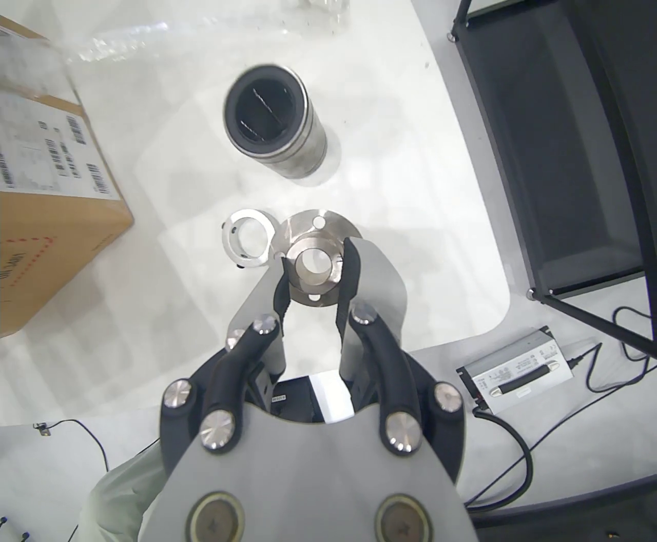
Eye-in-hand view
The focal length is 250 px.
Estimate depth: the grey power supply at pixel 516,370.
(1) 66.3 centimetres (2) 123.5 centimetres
(1)
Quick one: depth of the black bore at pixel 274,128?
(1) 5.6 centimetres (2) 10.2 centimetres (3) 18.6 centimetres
(3)
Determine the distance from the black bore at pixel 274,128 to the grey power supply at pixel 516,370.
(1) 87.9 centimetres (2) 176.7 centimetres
(1)
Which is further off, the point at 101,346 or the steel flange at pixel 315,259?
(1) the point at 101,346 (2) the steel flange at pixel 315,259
(1)
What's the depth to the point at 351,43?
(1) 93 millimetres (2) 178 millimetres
(2)
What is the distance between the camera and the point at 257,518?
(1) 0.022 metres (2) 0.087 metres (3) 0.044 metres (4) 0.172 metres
(3)
